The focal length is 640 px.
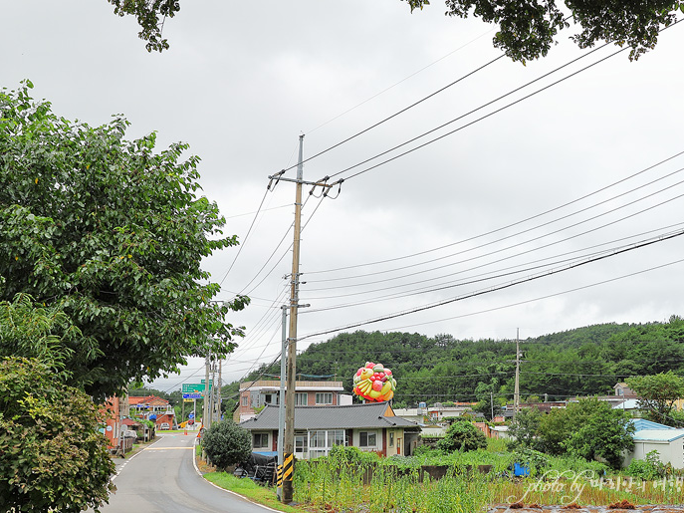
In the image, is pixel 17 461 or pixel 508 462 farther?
pixel 508 462

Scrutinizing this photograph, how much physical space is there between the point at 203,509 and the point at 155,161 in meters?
12.6

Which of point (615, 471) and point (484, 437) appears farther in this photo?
point (484, 437)

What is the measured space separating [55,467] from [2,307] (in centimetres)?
287

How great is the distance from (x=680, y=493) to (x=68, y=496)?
72.1 ft

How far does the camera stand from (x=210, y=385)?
52389 mm

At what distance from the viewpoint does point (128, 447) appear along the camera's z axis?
56.1m

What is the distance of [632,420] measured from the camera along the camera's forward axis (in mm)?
36605

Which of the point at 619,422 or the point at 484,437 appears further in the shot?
the point at 484,437

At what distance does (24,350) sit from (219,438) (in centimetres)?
2794

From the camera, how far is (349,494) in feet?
64.7

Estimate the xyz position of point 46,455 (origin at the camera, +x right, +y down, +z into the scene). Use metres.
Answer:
(-3.48, 2.35, 7.60)

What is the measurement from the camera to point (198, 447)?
5370cm

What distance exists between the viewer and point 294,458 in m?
22.3

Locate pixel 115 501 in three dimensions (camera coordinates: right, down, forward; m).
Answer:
(-7.67, 8.32, 21.83)

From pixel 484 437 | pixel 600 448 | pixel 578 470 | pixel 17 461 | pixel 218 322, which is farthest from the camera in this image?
pixel 484 437

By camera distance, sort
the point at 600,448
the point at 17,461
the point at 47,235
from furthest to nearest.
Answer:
the point at 600,448 → the point at 47,235 → the point at 17,461

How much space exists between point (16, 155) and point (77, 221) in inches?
56.9

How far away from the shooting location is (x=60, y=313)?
959 cm

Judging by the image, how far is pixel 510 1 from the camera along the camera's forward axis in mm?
5945

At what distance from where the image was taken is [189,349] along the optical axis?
479 inches

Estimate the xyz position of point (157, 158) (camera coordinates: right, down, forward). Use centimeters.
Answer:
(-354, -187, 1234)

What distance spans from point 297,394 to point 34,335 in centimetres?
5784
